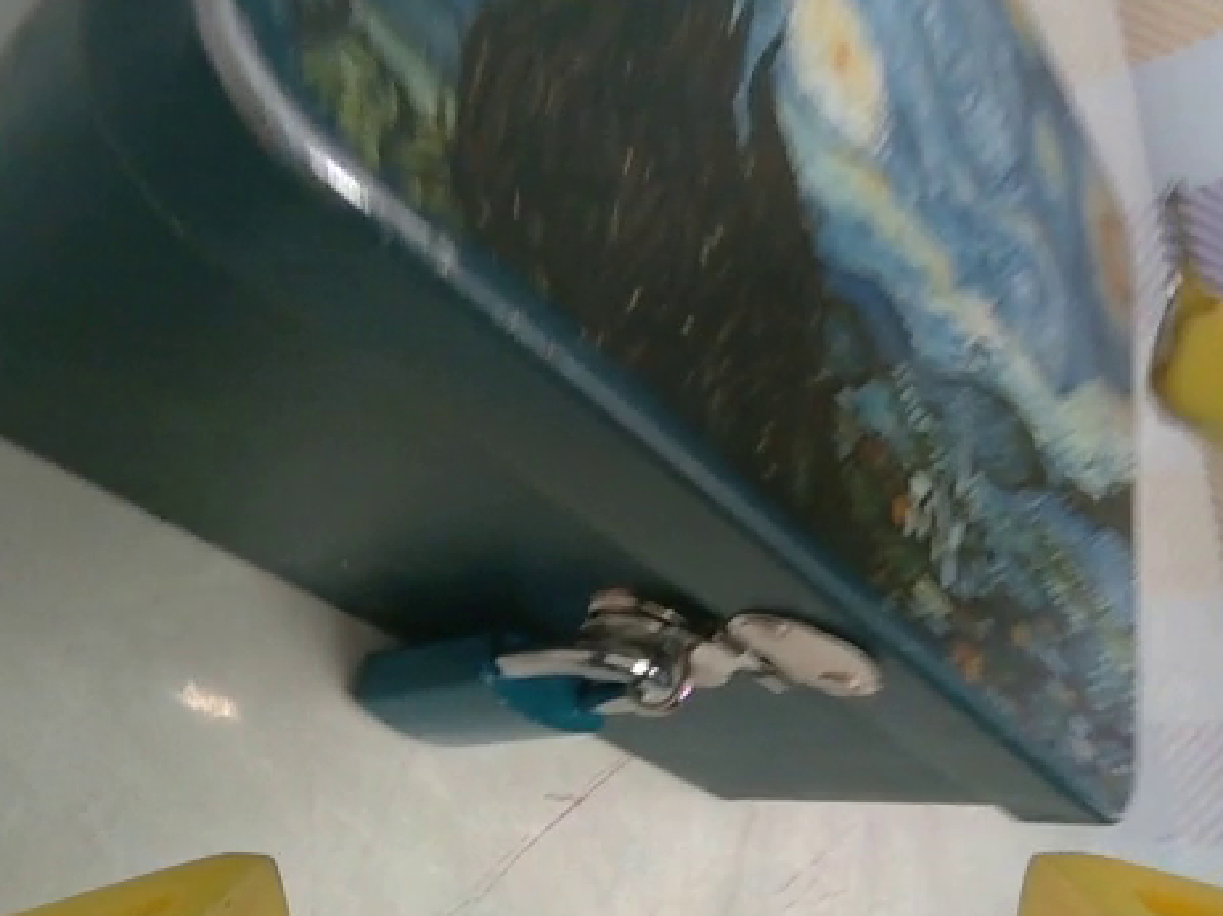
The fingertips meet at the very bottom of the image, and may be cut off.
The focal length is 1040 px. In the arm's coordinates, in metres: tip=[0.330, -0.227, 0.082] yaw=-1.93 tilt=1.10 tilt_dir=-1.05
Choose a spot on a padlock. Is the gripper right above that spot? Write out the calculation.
Padlock: at (480, 689)
Going straight down, the gripper lands at: (266, 895)
Gap right in the picture ≈ 0.011 m
Gap up in the picture ≈ 0.024 m
Picture right, in the arm's axes = (cos(yaw), sin(yaw)) = (cos(-1.93), sin(-1.93)) = (-0.352, -0.936)
Picture up, in the arm's axes = (-sin(yaw), cos(yaw)) = (0.936, -0.352)
Move = gap right × picture right + gap up × picture up = 0.011 × (-0.352, -0.936) + 0.024 × (0.936, -0.352) = (0.019, -0.019) m
New position = tip + move = (0.330, -0.227) + (0.019, -0.019) = (0.349, -0.246) m
Length of the move = √(0.019² + (-0.019)²) = 0.027 m
Lined up (within 0.02 m)? 0.027 ≥ 0.02, so no
